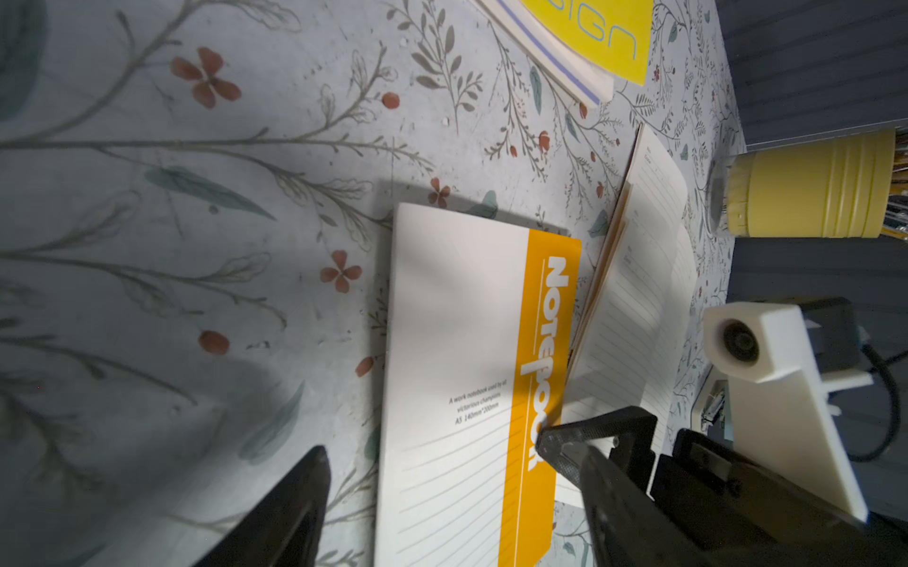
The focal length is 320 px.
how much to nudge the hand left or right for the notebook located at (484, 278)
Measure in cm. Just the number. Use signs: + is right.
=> 1.5
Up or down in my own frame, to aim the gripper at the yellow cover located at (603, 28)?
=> up
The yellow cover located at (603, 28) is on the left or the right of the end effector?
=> right
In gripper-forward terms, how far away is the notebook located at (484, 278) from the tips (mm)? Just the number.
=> 75
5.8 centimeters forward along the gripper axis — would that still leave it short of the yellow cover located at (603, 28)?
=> yes
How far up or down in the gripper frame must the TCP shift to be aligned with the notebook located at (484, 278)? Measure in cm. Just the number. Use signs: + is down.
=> -2.1
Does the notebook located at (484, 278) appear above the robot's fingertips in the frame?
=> yes
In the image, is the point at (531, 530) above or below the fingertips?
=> below
